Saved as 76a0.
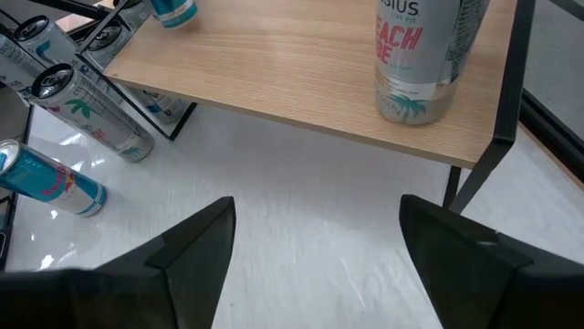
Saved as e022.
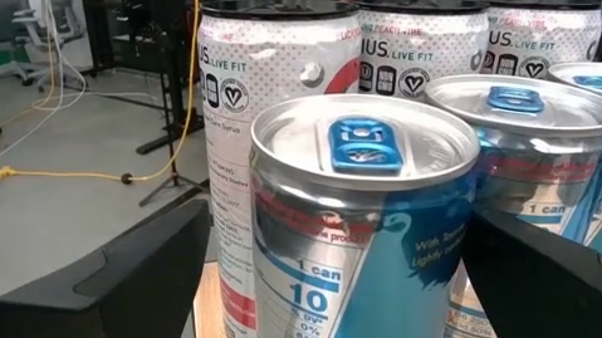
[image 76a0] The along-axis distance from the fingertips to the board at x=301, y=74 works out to 19.1 cm.
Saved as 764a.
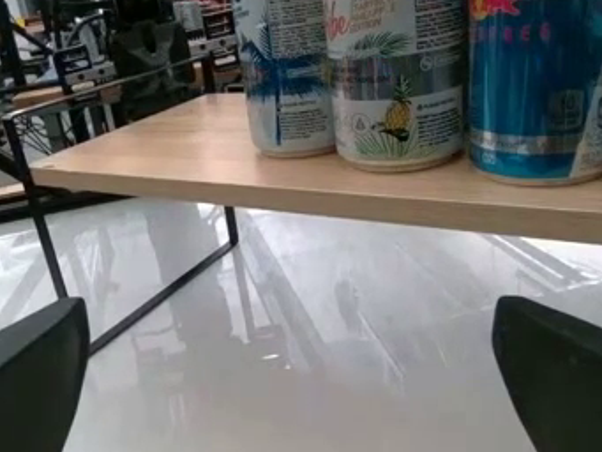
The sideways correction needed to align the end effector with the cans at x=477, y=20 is 7.7 cm to the right.
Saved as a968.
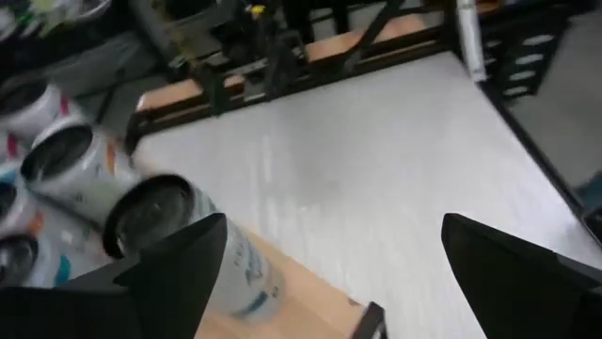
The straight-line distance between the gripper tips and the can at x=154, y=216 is 10.3 cm.
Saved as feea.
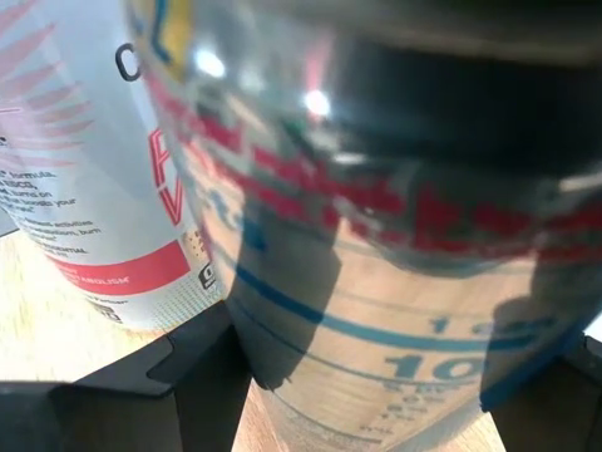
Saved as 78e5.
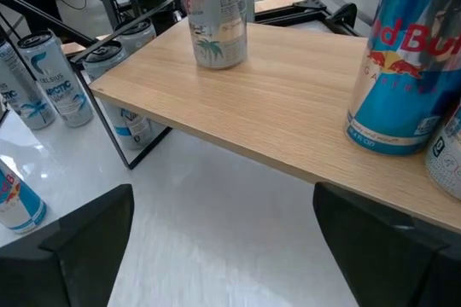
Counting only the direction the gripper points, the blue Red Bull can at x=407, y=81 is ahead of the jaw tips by 5.9 cm.
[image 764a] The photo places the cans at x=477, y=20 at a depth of 20.5 cm.
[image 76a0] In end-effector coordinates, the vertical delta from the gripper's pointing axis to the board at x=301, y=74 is 3.8 cm up.
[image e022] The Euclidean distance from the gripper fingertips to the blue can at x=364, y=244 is 3.1 cm.
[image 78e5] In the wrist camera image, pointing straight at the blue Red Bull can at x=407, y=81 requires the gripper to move up.
